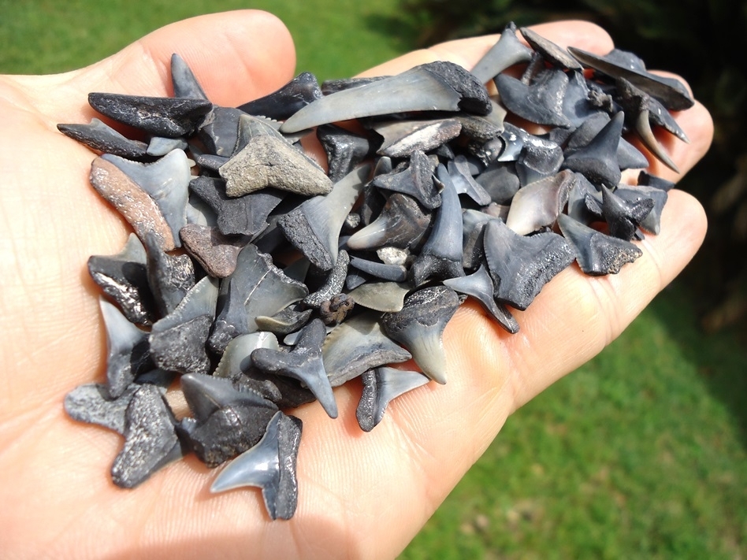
Question: What's your best estimate of how long the fossil shark tooth @ column 399, row 96 is?
Answer: 1.7 inches.

Question: Need depth of the tooth root @ column 269, row 467 from the camera.
Answer: 5.5 inches.

